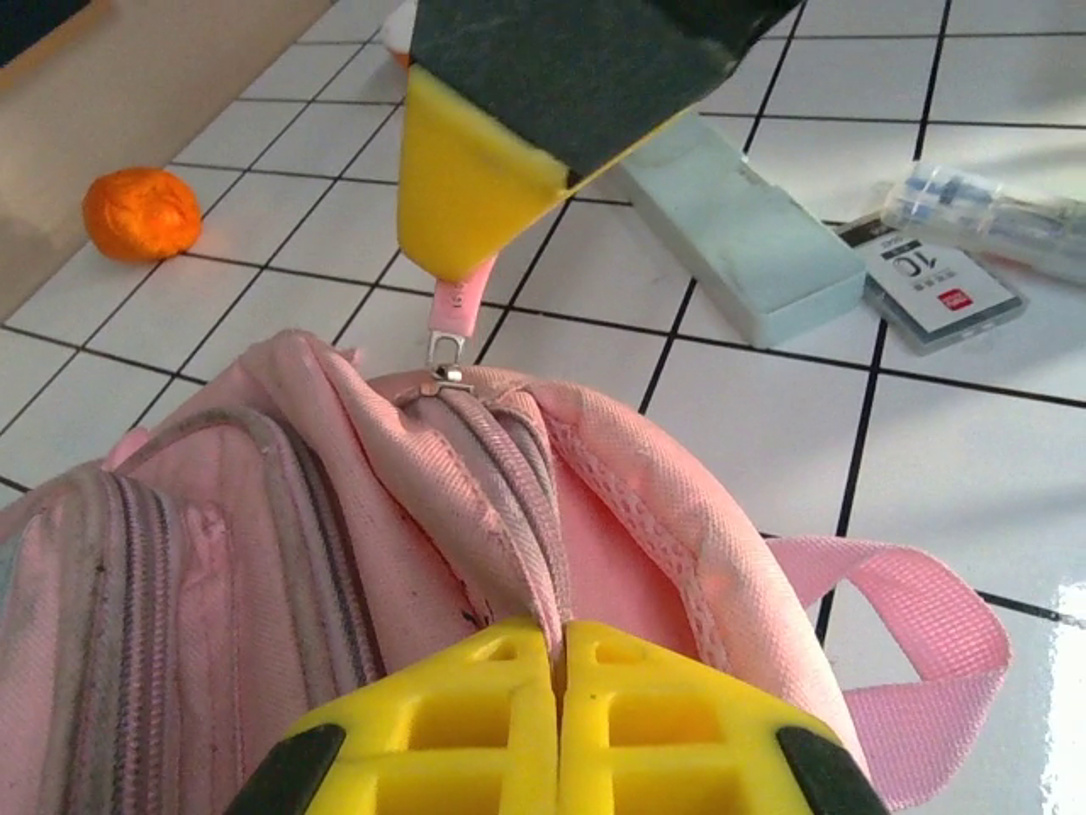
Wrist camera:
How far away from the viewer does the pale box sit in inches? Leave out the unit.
14.3
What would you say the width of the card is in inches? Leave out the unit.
2.8
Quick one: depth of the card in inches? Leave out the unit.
12.9
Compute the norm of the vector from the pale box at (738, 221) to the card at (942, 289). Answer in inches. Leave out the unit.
4.2
